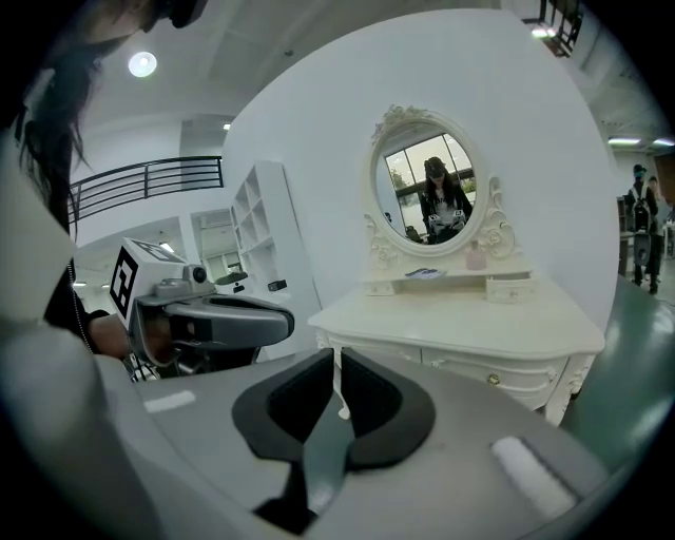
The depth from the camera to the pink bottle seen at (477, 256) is 46.2 cm.
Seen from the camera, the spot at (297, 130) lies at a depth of 98.0 cm.
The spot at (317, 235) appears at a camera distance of 116.4 cm.
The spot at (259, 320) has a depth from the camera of 11.3 cm.
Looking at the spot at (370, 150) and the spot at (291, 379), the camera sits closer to the spot at (291, 379).
